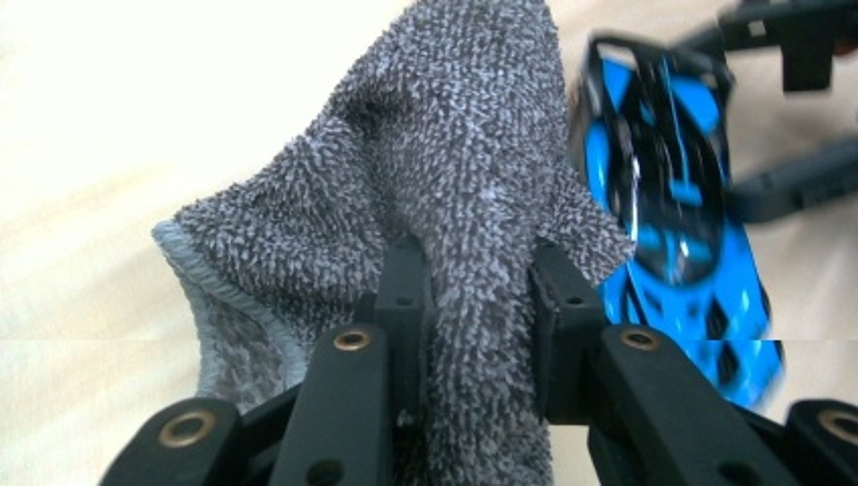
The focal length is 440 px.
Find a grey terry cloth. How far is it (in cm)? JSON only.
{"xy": [427, 156], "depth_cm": 9.1}
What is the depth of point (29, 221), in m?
0.148
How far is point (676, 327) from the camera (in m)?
0.145
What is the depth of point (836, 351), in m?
0.169
